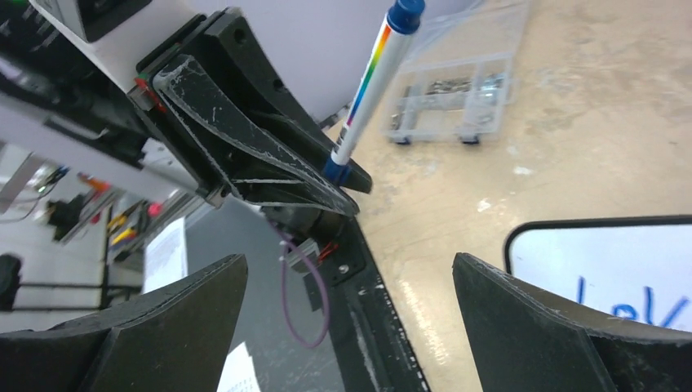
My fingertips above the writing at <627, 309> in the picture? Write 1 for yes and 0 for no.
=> 1.
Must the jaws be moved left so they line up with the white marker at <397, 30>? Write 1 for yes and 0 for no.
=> 0
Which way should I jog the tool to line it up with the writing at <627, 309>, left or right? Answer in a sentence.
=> For alignment with the writing at <627, 309>, the direction of travel is right.
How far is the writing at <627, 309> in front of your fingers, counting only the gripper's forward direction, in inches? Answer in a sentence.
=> The axial distance from the jaws to the writing at <627, 309> is 1.1 in.
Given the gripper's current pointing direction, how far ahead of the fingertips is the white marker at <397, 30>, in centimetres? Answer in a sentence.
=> The gripper's remaining advance to be level with the white marker at <397, 30> is 2.4 cm.
